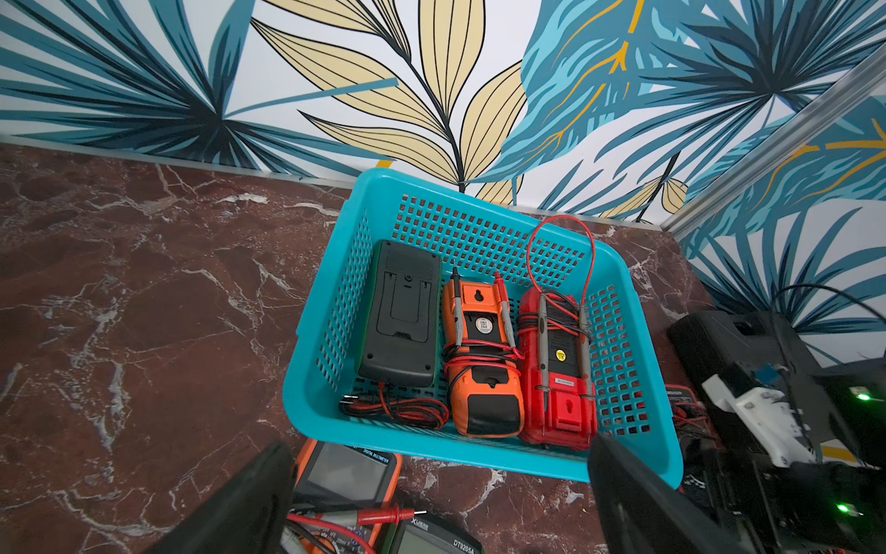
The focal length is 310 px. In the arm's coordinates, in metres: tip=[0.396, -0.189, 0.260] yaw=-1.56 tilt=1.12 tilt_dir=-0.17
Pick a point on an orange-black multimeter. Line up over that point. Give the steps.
Orange-black multimeter: pixel (346, 478)
Where the gripper would land: (354, 489)
Offset right in the image ≈ -0.007 m
Offset up in the image ≈ 0.007 m
Image right, in the arm's axes = (cos(yaw), sin(yaw)) = (cos(-1.56), sin(-1.56)) = (0.011, -1.000)
Image up, in the arm's axes = (-sin(yaw), cos(yaw)) = (1.000, 0.011)
Move = offset right × image right + offset up × image up = -0.007 × (0.011, -1.000) + 0.007 × (1.000, 0.011) = (0.007, 0.007) m
Goal = tip + move = (0.396, -0.189) + (0.007, 0.007) = (0.403, -0.182) m
Distance to move = √(0.007² + 0.007²) = 0.010 m
Lined up before the move (within 0.02 m)? 0.010 < 0.02, so yes
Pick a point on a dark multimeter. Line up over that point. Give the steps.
Dark multimeter: pixel (422, 535)
Where the gripper would land: (354, 489)
Offset right in the image ≈ 0.064 m
Offset up in the image ≈ -0.030 m
Image right, in the arm's axes = (cos(yaw), sin(yaw)) = (cos(-1.56), sin(-1.56)) = (0.011, -1.000)
Image up, in the arm's axes = (-sin(yaw), cos(yaw)) = (1.000, 0.011)
Move = offset right × image right + offset up × image up = 0.064 × (0.011, -1.000) + (-0.030) × (1.000, 0.011) = (-0.029, -0.064) m
Goal = tip + move = (0.396, -0.189) + (-0.029, -0.064) = (0.367, -0.253) m
Distance to move = √((-0.029)² + (-0.064)²) = 0.070 m
Lined up before the move (within 0.02 m)? 0.070 ≥ 0.02, so no
